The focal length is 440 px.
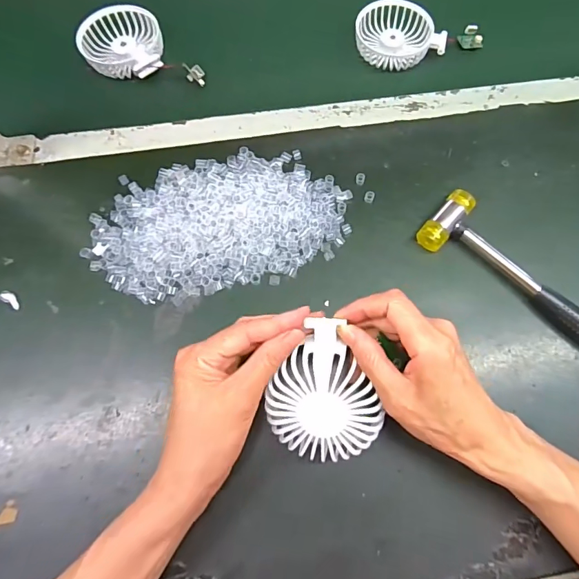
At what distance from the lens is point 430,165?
0.42 metres

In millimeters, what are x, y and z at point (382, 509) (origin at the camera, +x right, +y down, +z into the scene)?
(73, 162, 357)

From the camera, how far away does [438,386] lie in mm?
282

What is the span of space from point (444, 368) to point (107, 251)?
30.1 centimetres

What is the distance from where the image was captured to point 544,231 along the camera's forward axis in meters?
0.40

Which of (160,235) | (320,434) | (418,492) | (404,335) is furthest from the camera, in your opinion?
(160,235)

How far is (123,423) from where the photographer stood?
380 millimetres

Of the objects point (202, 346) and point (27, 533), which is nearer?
point (202, 346)

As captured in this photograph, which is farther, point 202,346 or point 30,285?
point 30,285

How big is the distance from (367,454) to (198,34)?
73.6cm

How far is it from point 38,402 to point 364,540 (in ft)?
0.89

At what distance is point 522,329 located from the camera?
0.37 metres

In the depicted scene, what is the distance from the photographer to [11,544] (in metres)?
0.36

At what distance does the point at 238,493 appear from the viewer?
0.36 metres

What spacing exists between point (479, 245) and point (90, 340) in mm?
343

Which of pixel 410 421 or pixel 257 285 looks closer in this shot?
pixel 410 421

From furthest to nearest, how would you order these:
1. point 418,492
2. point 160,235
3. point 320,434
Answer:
point 160,235 > point 418,492 > point 320,434

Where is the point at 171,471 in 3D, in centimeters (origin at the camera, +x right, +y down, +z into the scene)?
(-6.9, 10.7, 29.6)

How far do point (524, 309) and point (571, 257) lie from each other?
0.248 ft

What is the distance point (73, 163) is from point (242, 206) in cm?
18.2

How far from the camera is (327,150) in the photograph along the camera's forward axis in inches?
16.71

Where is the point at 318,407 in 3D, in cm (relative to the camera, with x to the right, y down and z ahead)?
(2.2, 7.7, 31.6)

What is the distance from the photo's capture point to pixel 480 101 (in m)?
0.44
